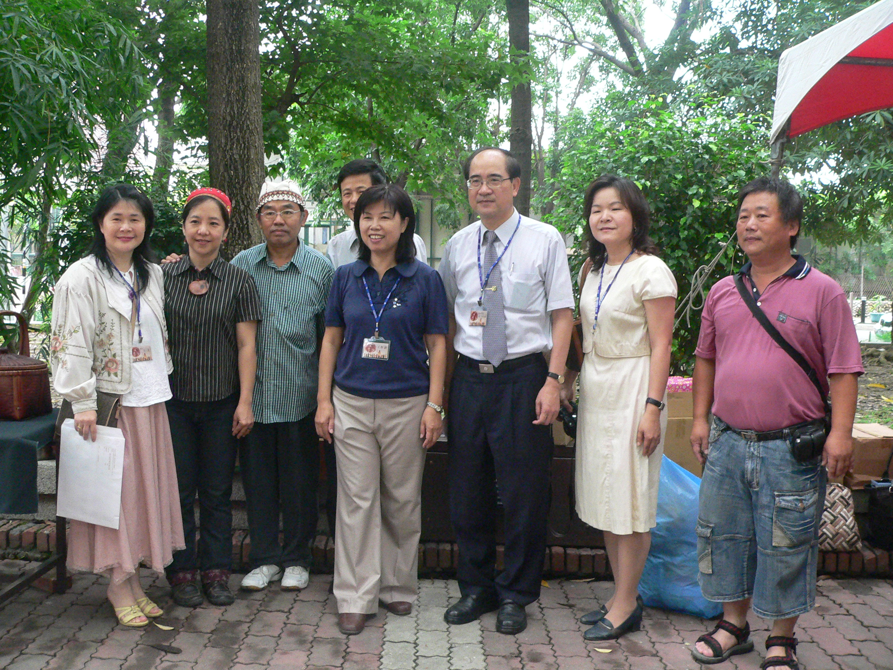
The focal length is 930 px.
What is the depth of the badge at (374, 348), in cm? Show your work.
Edge pixels: (362, 346), (389, 349)
Actual size ≈ 9.7 cm
Apparent size = √((389 − 362)² + (349 − 346)²) = 27 px
Distance = focal length × actual size ÷ apparent size = 930 × 9.7 ÷ 27 = 334.1 cm
